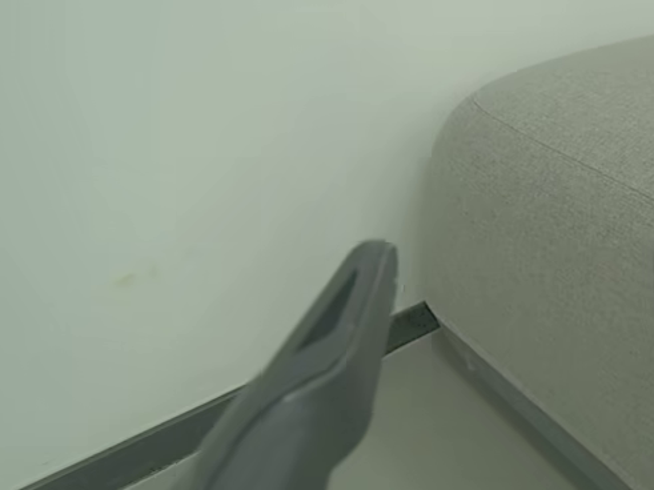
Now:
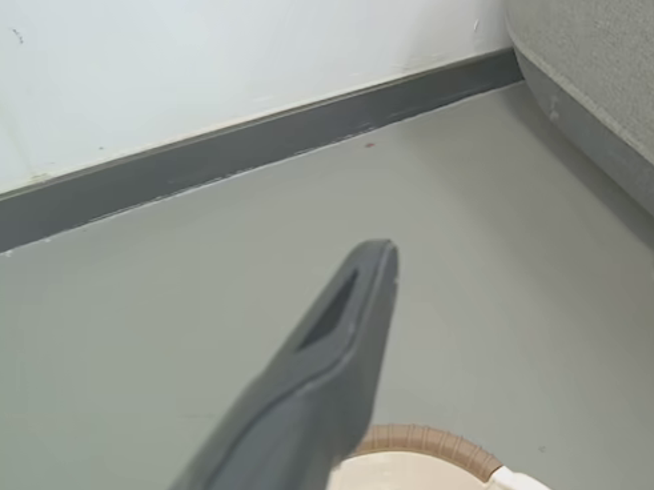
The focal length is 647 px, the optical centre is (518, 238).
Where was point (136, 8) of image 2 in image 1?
[74, 338]
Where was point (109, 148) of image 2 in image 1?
[52, 457]
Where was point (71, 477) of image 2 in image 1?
out of view
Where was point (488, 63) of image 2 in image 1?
[415, 312]
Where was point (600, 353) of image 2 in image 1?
out of view
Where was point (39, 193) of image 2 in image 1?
out of view
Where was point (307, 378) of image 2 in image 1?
on the gripper
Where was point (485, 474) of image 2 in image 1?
out of view
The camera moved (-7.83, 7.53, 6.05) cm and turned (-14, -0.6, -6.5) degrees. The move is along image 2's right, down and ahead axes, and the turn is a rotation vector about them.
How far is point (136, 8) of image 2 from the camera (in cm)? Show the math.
Same point in image 1: (74, 338)
Lens distortion: too large to triangulate
Depth by eye ~ 43.8 cm
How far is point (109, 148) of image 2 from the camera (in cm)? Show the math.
Same point in image 1: (52, 457)
Lens distortion: too large to triangulate
Depth by eye ~ 49.3 cm
